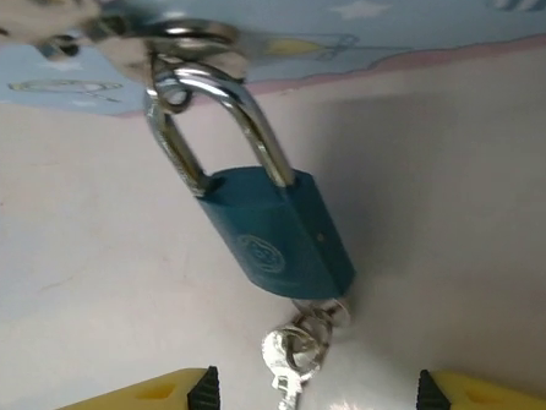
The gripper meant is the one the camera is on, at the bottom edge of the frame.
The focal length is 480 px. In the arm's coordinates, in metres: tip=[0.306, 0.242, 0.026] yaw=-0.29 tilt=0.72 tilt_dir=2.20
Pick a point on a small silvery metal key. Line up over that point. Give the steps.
Small silvery metal key: at (288, 372)
Going straight down, the gripper lands at: (352, 373)
Gap right in the picture ≈ -0.018 m
Gap up in the picture ≈ -0.004 m
Picture right, in the arm's axes = (cos(yaw), sin(yaw)) = (cos(-0.29), sin(-0.29)) = (0.958, -0.286)
Picture up, in the arm's axes = (-sin(yaw), cos(yaw)) = (0.286, 0.958)
Move = gap right · picture right + gap up · picture up = -0.018 · (0.958, -0.286) + (-0.004) · (0.286, 0.958) = (-0.018, 0.001) m
New position = tip + move = (0.306, 0.242) + (-0.018, 0.001) = (0.288, 0.243) m
Distance to move = √((-0.018)² + 0.001²) = 0.018 m
Already lined up (within 0.02 m)? 0.018 < 0.02, so yes
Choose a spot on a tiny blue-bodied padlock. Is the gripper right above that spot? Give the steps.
Tiny blue-bodied padlock: at (276, 235)
Going straight down, the gripper lands at: (352, 373)
Gap right in the picture ≈ -0.001 m
Gap up in the picture ≈ 0.032 m
Picture right, in the arm's axes = (cos(yaw), sin(yaw)) = (cos(-0.29), sin(-0.29)) = (0.958, -0.286)
Picture up, in the arm's axes = (-sin(yaw), cos(yaw)) = (0.286, 0.958)
Move = gap right · picture right + gap up · picture up = -0.001 · (0.958, -0.286) + 0.032 · (0.286, 0.958) = (0.008, 0.031) m
New position = tip + move = (0.306, 0.242) + (0.008, 0.031) = (0.314, 0.273) m
Distance to move = √(0.008² + 0.031²) = 0.032 m
Lined up (within 0.02 m)? 0.032 ≥ 0.02, so no
